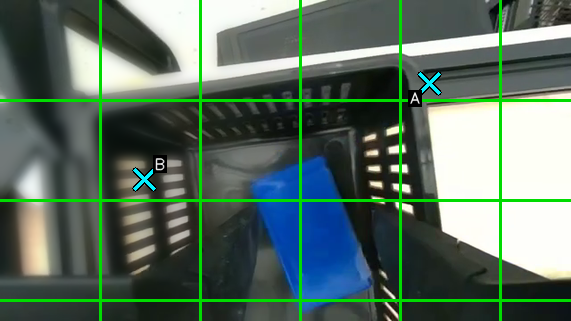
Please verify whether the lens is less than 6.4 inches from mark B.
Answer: yes
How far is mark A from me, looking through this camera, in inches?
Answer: 4.7 inches
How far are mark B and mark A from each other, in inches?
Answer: 4.9 inches
